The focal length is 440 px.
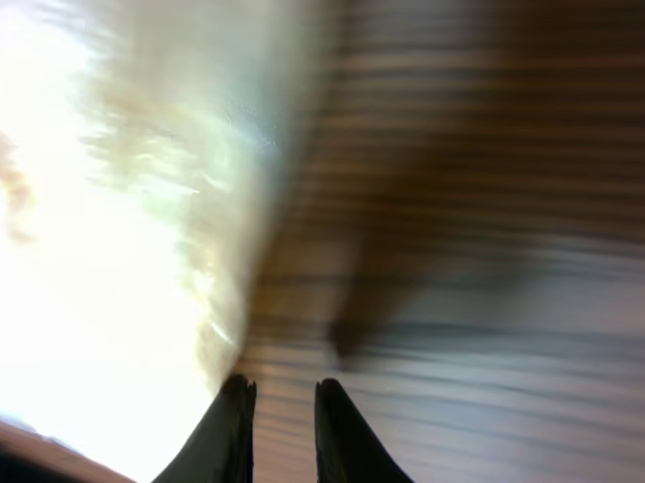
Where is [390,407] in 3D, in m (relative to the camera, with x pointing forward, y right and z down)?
(0.107, 0.016, 0.040)

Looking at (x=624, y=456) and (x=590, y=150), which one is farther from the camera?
(x=624, y=456)

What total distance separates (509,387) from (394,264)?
0.036 metres

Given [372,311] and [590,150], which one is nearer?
[590,150]

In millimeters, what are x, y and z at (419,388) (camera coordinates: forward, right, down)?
(99, 22, 33)

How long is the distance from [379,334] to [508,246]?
3.5cm

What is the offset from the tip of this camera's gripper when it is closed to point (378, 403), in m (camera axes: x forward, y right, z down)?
(0.013, 0.020, 0.005)

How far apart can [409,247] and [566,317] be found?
0.028 metres

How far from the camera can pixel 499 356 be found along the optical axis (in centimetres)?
8.6

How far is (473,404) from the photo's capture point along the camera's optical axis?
9.7 centimetres

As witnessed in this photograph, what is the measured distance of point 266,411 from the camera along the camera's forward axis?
5.08 inches

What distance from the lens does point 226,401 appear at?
0.078 m

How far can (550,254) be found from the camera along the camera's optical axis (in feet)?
0.230

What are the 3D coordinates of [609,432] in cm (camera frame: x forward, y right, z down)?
(8.9, 5.6, 3.8)

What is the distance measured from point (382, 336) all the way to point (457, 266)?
0.026 m

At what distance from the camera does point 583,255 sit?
0.224ft

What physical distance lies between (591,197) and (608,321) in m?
0.023

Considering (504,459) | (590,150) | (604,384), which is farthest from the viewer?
(504,459)

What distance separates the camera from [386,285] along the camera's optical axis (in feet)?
0.283

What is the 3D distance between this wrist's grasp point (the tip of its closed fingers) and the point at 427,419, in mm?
34

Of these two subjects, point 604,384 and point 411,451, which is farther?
point 411,451

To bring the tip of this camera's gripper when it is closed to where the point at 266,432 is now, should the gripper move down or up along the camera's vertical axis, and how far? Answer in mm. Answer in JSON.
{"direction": "down", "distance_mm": 26}

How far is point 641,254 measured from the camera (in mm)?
65

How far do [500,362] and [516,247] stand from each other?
0.028 m

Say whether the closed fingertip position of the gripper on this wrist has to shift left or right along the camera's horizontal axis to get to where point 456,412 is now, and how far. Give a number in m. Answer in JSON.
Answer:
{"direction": "right", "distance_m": 0.036}

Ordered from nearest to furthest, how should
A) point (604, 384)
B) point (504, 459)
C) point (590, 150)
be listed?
point (590, 150)
point (604, 384)
point (504, 459)

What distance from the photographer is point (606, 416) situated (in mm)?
86
